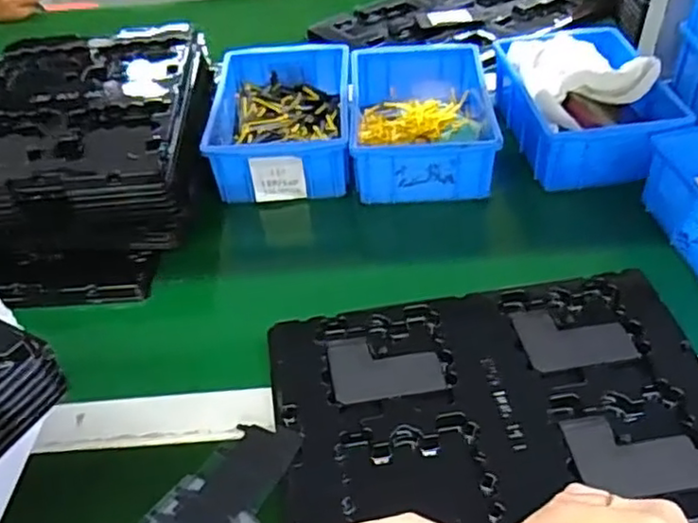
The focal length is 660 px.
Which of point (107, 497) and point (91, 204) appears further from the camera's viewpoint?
point (91, 204)

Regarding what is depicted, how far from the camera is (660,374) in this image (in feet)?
1.450

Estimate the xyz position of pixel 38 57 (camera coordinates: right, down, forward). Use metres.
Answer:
(-0.340, -0.217, 0.764)

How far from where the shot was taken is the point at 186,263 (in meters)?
0.684

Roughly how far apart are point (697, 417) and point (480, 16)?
659mm

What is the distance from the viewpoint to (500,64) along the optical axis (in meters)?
0.737

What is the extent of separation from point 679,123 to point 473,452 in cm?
37.1

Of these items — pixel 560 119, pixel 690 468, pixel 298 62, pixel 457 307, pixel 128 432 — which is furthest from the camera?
pixel 298 62

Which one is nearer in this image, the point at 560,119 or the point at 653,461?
the point at 653,461

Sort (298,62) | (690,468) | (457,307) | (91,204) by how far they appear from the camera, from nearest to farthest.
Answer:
(690,468), (457,307), (91,204), (298,62)

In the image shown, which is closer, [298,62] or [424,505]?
[424,505]

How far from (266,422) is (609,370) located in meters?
0.242

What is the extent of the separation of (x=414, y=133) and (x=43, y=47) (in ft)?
1.419

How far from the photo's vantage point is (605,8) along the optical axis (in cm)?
97.2

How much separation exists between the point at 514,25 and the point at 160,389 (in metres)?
0.666

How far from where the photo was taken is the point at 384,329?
49.5cm

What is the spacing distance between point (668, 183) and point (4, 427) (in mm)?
532

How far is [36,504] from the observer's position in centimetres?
42.2

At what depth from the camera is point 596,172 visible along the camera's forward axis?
0.627 metres

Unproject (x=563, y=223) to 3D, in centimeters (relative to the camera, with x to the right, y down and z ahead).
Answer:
(22.6, -3.5, 69.8)

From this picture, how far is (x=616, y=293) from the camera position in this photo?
0.506 metres

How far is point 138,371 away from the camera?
70.6cm

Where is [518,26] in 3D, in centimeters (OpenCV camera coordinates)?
(23.0, -30.8, 93.5)
